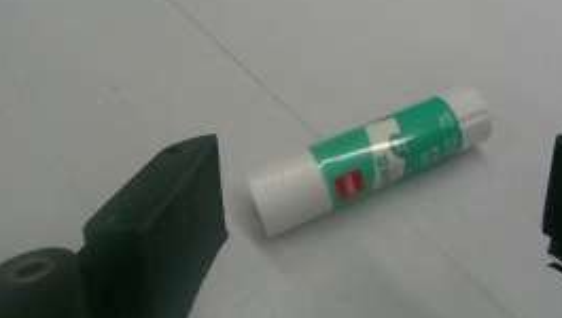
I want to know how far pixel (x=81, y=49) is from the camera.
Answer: approximately 26.0 cm
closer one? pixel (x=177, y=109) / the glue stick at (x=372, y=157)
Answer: the glue stick at (x=372, y=157)
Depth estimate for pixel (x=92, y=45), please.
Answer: approximately 26.2 cm
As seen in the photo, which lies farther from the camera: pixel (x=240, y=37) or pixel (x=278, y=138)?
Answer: pixel (x=240, y=37)
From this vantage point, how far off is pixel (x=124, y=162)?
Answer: approximately 21.4 cm
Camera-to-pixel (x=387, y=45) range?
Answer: approximately 22.9 cm
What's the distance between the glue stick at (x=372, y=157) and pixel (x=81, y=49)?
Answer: approximately 17.7 cm
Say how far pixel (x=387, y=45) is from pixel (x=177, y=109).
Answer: approximately 10.8 cm
